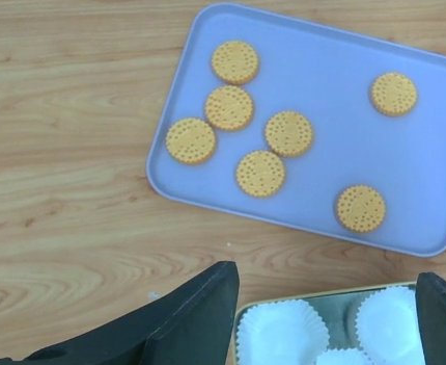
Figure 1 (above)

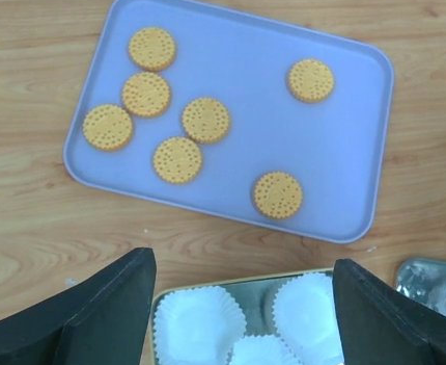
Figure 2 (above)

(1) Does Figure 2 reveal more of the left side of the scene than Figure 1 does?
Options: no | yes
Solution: no
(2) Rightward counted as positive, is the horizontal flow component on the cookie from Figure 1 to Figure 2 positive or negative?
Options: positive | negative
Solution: negative
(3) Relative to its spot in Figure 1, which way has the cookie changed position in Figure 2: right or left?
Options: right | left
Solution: left
